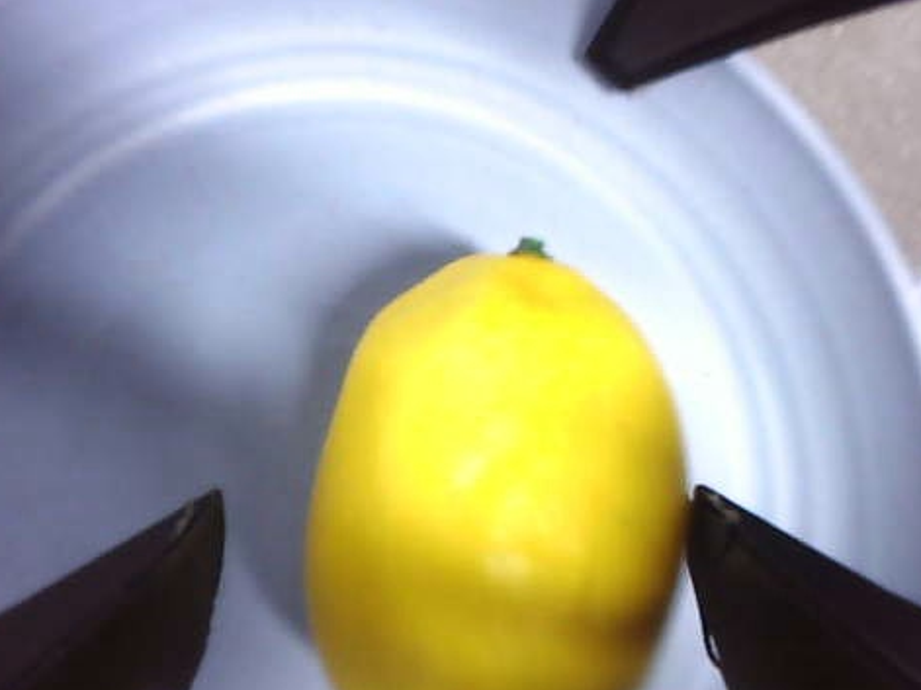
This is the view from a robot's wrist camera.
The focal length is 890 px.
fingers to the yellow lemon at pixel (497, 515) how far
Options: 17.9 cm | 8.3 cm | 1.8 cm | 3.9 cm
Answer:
1.8 cm
